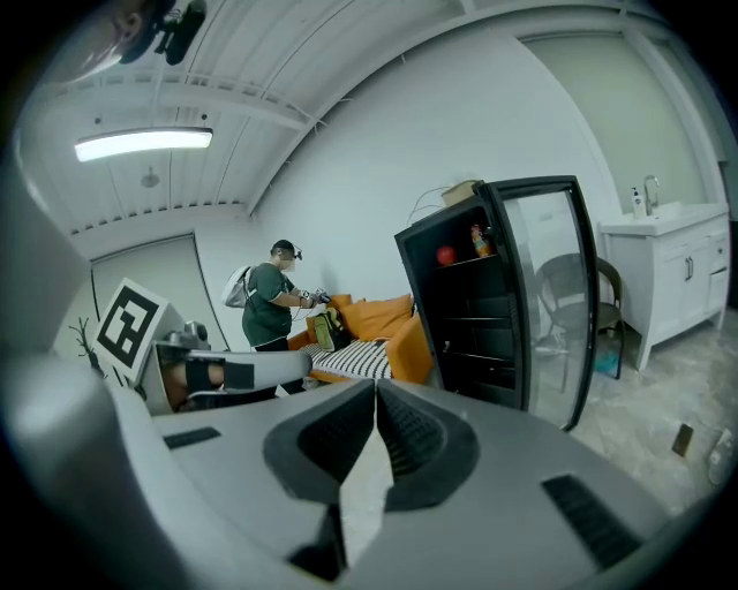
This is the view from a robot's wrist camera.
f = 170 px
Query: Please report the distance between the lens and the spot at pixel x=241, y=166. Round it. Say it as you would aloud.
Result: Six feet.
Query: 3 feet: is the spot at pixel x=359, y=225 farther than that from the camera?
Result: Yes.
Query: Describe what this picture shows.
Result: A fisheye view past a gripper's jaws shows a white-walled room with a small black fridge standing open, a sofa, a sink cabinet, and a person in a cap and dark green shirt wearing a backpack.
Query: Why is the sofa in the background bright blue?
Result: The sofa isn't blue; it's orange.
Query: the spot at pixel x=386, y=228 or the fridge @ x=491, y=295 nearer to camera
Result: The fridge @ x=491, y=295.
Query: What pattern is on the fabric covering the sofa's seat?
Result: It has black and white stripes.
